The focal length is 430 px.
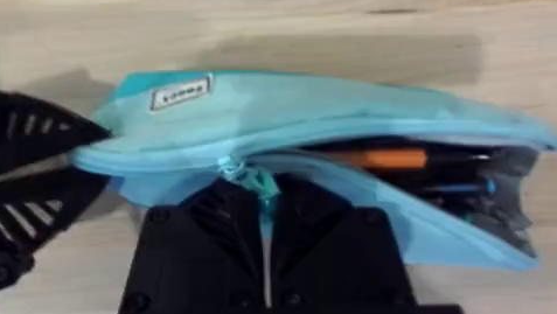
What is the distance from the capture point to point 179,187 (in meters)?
0.192

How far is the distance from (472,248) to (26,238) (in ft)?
0.639

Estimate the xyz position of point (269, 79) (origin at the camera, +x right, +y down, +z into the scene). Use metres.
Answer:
(-0.005, -0.038, 0.209)

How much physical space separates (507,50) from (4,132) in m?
0.266

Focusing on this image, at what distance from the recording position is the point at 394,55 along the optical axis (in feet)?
0.843

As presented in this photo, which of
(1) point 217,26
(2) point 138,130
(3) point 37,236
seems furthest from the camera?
(1) point 217,26

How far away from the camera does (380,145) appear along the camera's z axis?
0.222 meters

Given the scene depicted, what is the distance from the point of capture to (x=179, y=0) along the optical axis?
0.831 ft

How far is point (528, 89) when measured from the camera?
0.260 m

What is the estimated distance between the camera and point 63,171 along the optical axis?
0.179 m

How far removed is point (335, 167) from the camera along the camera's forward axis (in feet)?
0.637

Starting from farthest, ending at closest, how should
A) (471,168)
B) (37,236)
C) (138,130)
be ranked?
(471,168) > (138,130) > (37,236)

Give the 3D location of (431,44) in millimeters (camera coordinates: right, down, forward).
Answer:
(91, -67, 256)

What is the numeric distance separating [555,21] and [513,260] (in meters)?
0.145

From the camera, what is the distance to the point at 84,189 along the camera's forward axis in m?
0.179

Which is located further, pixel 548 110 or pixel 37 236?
pixel 548 110

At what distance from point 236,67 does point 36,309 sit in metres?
0.205

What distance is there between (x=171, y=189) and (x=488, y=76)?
19.6 cm

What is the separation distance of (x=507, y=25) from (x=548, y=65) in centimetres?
3.5

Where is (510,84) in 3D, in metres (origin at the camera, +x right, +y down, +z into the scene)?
(0.138, -0.043, 0.259)

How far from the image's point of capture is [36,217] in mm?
168

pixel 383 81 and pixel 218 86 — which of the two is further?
pixel 383 81

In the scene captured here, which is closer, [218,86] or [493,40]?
[218,86]
